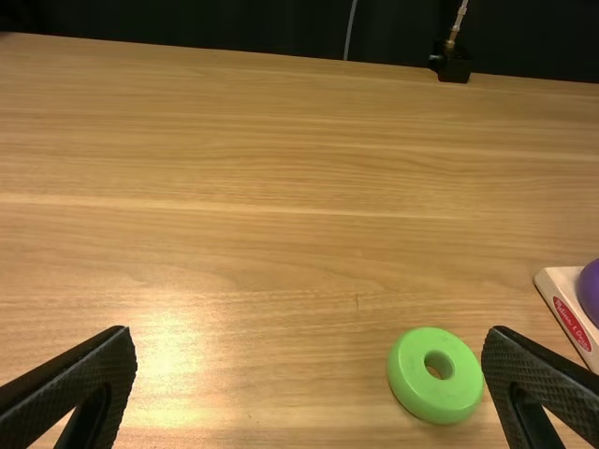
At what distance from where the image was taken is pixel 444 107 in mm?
485

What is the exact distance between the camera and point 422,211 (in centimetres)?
32.6

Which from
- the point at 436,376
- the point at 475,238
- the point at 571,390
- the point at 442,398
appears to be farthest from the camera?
the point at 475,238

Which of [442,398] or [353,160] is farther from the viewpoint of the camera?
[353,160]

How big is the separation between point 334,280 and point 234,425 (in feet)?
0.374

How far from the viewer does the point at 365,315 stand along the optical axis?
244mm

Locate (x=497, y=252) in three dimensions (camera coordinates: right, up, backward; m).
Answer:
(0.160, -0.024, -0.299)

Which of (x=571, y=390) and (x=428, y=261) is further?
(x=428, y=261)

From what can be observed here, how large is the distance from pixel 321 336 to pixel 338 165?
188 mm

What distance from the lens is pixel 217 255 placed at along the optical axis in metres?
0.268

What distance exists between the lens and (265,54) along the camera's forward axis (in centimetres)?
55.3

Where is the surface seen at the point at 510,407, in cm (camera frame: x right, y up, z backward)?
(4.1, -3.6, -7.1)

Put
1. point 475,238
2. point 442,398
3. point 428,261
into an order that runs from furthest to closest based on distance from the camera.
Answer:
point 475,238
point 428,261
point 442,398

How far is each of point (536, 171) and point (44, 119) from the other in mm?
522

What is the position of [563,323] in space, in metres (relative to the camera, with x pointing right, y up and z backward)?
(0.179, -0.069, -0.249)

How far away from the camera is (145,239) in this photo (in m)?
0.272

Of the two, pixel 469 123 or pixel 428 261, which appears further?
pixel 469 123

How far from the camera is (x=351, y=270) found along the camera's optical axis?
0.886 feet

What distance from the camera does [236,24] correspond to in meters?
0.540

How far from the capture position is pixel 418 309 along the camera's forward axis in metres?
0.252

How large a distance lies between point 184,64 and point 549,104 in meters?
0.525

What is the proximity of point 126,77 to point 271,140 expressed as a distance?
22.5cm

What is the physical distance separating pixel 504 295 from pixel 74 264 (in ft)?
1.009
